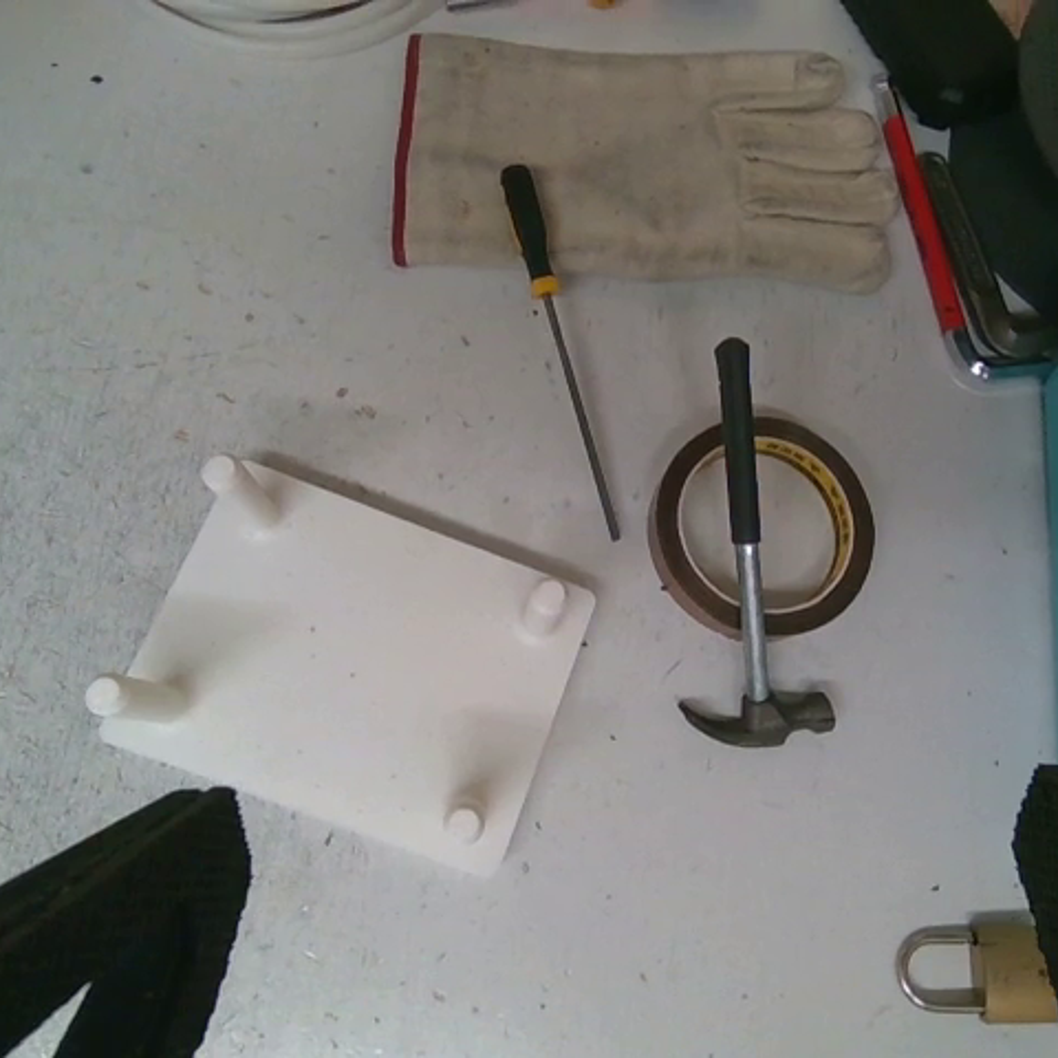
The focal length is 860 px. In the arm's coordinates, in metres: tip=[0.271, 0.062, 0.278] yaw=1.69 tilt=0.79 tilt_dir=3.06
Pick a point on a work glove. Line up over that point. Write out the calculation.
Work glove: at (682, 166)
Spot straight below the gripper: (498, 798)
Gap right in the image ≈ 0.075 m
Gap up in the image ≈ 0.292 m
Image right, in the arm's axes = (cos(yaw), sin(yaw)) = (cos(1.69), sin(1.69)) = (-0.119, 0.993)
Image up, in the arm's axes = (-sin(yaw), cos(yaw)) = (-0.993, -0.119)
Move = gap right × image right + gap up × image up = 0.075 × (-0.119, 0.993) + 0.292 × (-0.993, -0.119) = (-0.299, 0.040) m
Goal = tip + move = (0.271, 0.062) + (-0.299, 0.040) = (-0.028, 0.102) m
Distance to move = √((-0.299)² + 0.040²) = 0.302 m
Lined up before the move (within 0.02 m)? 0.302 ≥ 0.02, so no
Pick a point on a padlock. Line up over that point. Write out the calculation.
Padlock: at (1008, 992)
Spot straight below the gripper: (498, 798)
Gap right in the image ≈ 0.210 m
Gap up in the image ≈ -0.077 m
Image right, in the arm's axes = (cos(yaw), sin(yaw)) = (cos(1.69), sin(1.69)) = (-0.119, 0.993)
Image up, in the arm's axes = (-sin(yaw), cos(yaw)) = (-0.993, -0.119)
Move = gap right × image right + gap up × image up = 0.210 × (-0.119, 0.993) + (-0.077) × (-0.993, -0.119) = (0.051, 0.218) m
Goal = tip + move = (0.271, 0.062) + (0.051, 0.218) = (0.322, 0.280) m
Distance to move = √(0.051² + 0.218²) = 0.224 m
Lined up before the move (within 0.02 m)? 0.224 ≥ 0.02, so no
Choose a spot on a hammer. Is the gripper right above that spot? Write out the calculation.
Hammer: at (774, 715)
Spot straight below the gripper: (498, 798)
Gap right in the image ≈ 0.114 m
Gap up in the image ≈ 0.034 m
Image right, in the arm's axes = (cos(yaw), sin(yaw)) = (cos(1.69), sin(1.69)) = (-0.119, 0.993)
Image up, in the arm's axes = (-sin(yaw), cos(yaw)) = (-0.993, -0.119)
Move = gap right × image right + gap up × image up = 0.114 × (-0.119, 0.993) + 0.034 × (-0.993, -0.119) = (-0.047, 0.109) m
Goal = tip + move = (0.271, 0.062) + (-0.047, 0.109) = (0.224, 0.171) m
Distance to move = √((-0.047)² + 0.109²) = 0.119 m
Lined up (within 0.02 m)? 0.119 ≥ 0.02, so no
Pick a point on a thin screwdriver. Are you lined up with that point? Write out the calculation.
Thin screwdriver: at (530, 225)
Spot straight below the gripper: (498, 798)
Gap right in the image ≈ 0.003 m
Gap up in the image ≈ 0.245 m
Image right, in the arm's axes = (cos(yaw), sin(yaw)) = (cos(1.69), sin(1.69)) = (-0.119, 0.993)
Image up, in the arm's axes = (-sin(yaw), cos(yaw)) = (-0.993, -0.119)
Move = gap right × image right + gap up × image up = 0.003 × (-0.119, 0.993) + 0.245 × (-0.993, -0.119) = (-0.244, -0.026) m
Goal = tip + move = (0.271, 0.062) + (-0.244, -0.026) = (0.027, 0.036) m
Distance to move = √((-0.244)² + (-0.026)²) = 0.245 m
Lined up (within 0.02 m)? 0.245 ≥ 0.02, so no
